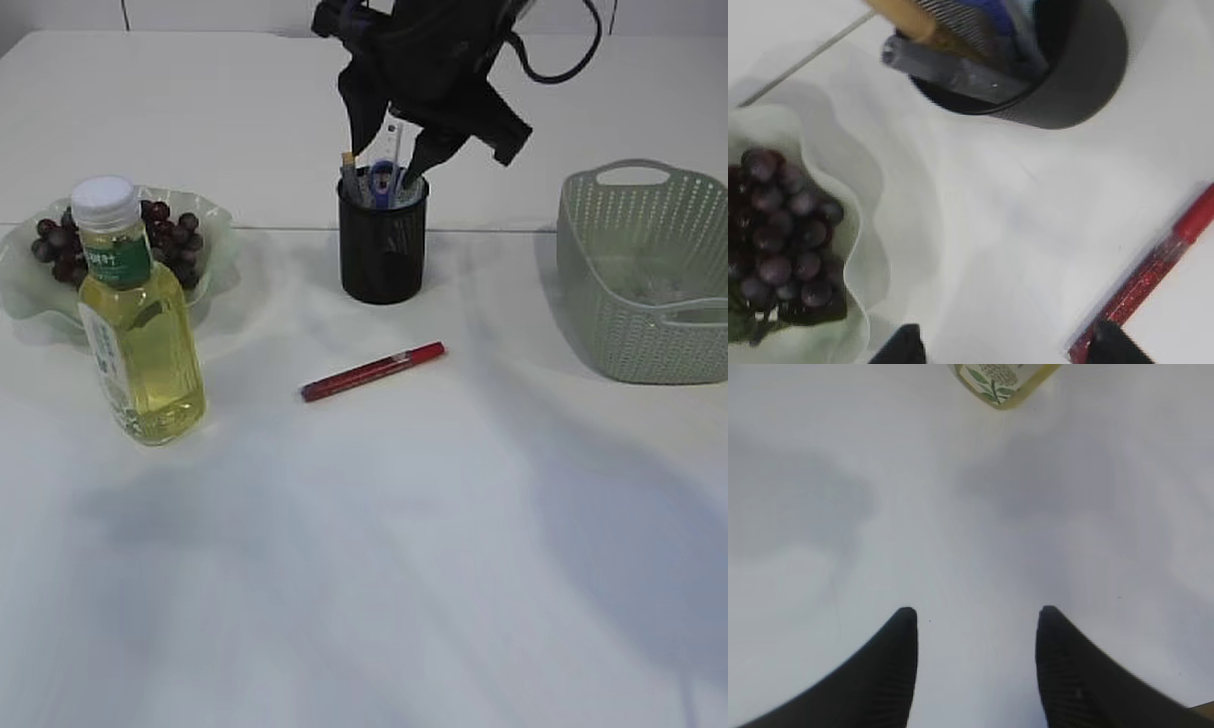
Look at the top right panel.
### Is the gripper pointing at the glue pen at (1151, 272) tightly enough, meaning within 4 centimeters? (Y/N)
N

### Still short of the glue pen at (1151, 272) after the jaws advance 10 centimeters straight ahead? (Y/N)
Y

